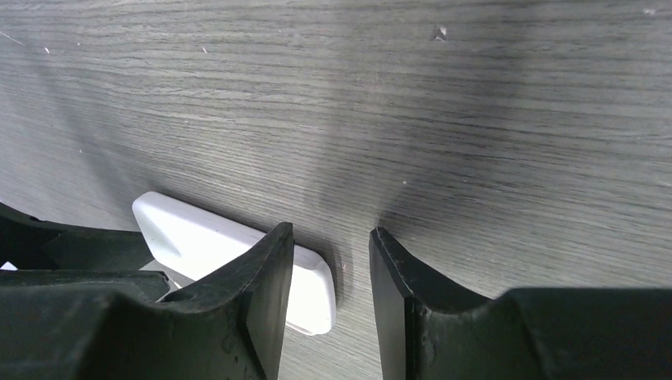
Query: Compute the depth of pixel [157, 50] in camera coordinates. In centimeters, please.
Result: 15.8 centimeters
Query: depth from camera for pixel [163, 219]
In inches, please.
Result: 8.1 inches
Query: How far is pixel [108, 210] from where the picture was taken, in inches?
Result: 11.1 inches
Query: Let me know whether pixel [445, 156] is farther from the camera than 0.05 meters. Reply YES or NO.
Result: YES
